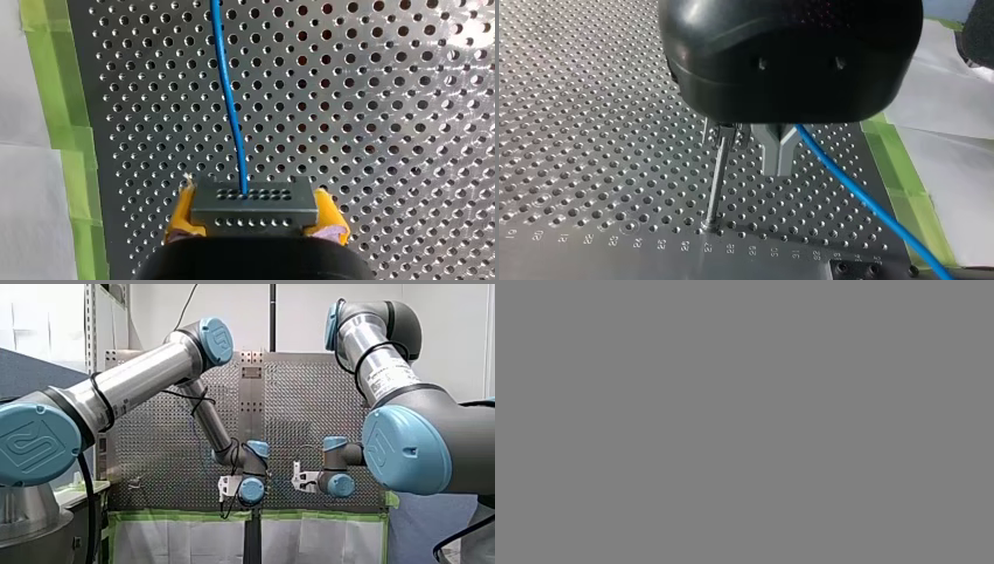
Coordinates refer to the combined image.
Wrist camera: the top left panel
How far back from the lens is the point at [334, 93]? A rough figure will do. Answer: 312 mm
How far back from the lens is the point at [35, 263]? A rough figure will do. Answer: 443 mm
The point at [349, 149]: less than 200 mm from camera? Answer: No
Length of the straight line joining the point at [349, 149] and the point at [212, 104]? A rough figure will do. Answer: 134 mm
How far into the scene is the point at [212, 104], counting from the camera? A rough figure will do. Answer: 330 mm
